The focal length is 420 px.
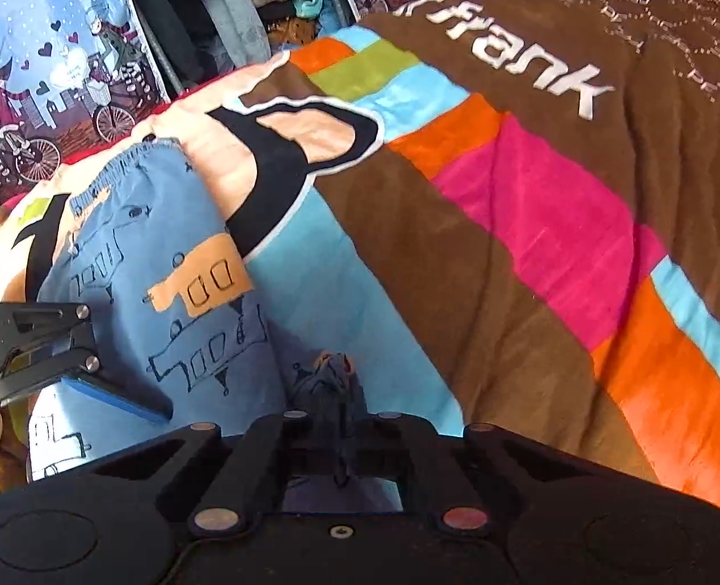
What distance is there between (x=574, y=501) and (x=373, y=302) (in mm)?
163

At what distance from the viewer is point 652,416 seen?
0.149 metres

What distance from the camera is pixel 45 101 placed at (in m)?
0.581

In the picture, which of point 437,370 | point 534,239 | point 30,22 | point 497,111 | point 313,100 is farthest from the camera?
point 30,22

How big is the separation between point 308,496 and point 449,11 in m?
0.446

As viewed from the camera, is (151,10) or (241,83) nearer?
(241,83)

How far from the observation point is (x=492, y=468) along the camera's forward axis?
0.070 meters

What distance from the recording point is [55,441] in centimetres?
18.0

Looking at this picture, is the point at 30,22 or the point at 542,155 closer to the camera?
the point at 542,155

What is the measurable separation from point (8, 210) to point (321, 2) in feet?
2.964

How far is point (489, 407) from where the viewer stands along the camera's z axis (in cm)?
17.1

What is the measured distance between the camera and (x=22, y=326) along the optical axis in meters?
0.162

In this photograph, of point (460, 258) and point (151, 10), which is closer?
point (460, 258)

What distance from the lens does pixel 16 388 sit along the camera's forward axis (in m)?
0.145

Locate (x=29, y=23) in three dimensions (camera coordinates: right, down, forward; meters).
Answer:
(-0.587, -0.490, 0.468)

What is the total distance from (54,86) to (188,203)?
67.9cm

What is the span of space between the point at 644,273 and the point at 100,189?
0.355m

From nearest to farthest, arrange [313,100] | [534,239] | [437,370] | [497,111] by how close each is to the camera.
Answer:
[437,370] → [534,239] → [497,111] → [313,100]

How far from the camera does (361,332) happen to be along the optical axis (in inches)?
7.98

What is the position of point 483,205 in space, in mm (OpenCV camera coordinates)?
(72, -51, 236)

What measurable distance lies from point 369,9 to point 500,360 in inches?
33.05

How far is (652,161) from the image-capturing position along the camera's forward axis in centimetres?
22.7

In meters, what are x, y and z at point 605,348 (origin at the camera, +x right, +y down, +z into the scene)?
(0.114, 0.025, 0.172)
